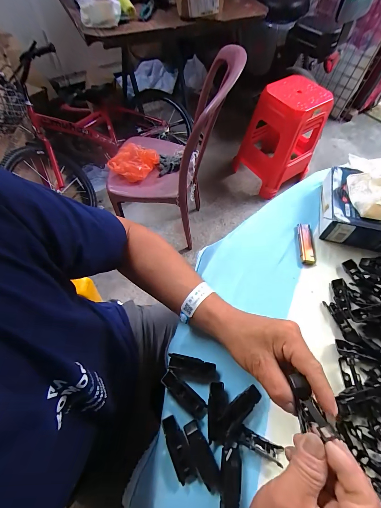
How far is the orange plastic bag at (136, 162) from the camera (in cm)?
103.1
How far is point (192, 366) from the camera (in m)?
0.327
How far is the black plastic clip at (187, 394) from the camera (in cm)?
31.6
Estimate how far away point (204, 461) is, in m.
0.284
